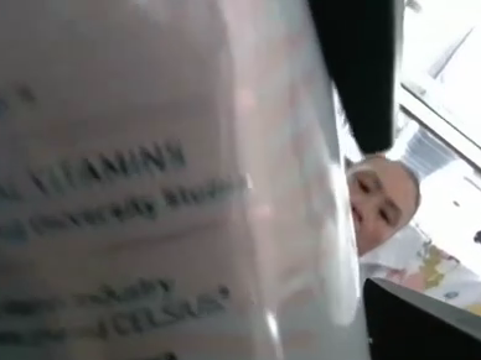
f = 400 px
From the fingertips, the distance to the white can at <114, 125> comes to 2.8 in.
